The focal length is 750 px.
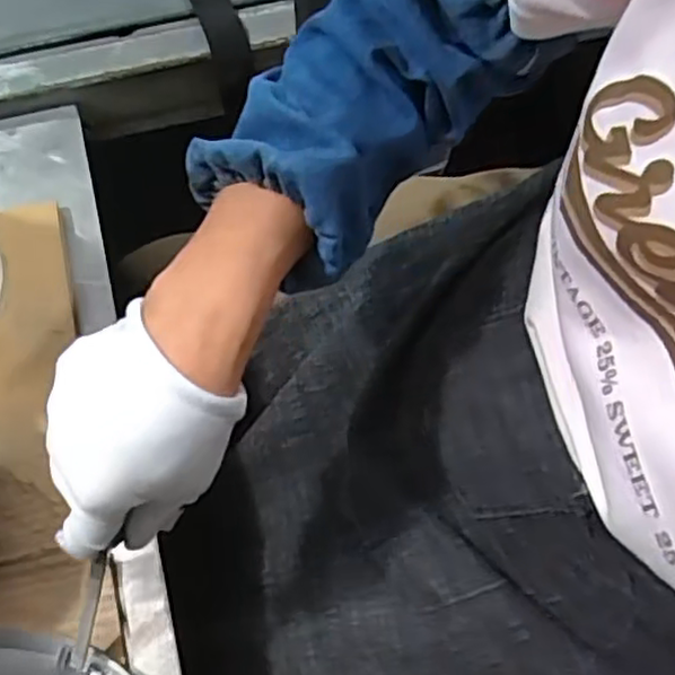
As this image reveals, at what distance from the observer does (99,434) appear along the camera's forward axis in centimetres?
30.6

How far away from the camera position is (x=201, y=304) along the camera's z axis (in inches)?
12.12

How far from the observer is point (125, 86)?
0.530 m

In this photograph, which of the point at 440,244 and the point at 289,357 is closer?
the point at 440,244

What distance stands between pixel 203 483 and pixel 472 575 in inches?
7.04

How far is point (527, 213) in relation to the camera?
1.492 ft

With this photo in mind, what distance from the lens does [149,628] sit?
0.422 metres

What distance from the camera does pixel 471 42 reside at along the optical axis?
32.9 centimetres

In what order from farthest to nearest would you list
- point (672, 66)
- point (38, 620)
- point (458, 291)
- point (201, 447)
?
point (458, 291) > point (38, 620) > point (201, 447) > point (672, 66)

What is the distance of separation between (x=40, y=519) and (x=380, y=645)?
0.210 m

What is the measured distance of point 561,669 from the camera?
1.382 ft

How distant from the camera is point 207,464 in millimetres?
326

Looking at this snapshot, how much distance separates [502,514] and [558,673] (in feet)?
0.275

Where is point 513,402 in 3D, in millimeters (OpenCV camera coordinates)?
(86, 31, 404)

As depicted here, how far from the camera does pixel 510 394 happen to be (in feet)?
1.329

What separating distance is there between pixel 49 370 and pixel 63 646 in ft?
0.524

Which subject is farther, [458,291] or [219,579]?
[219,579]

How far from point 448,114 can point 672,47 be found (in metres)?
0.117

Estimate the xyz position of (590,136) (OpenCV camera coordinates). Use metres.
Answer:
(0.090, -0.074, 0.284)

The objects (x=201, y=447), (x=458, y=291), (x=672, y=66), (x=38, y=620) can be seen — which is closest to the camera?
(x=672, y=66)

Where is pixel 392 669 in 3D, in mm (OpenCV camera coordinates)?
(27, 186, 448)

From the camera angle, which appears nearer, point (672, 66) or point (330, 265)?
point (672, 66)

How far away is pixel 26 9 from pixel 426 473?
441mm
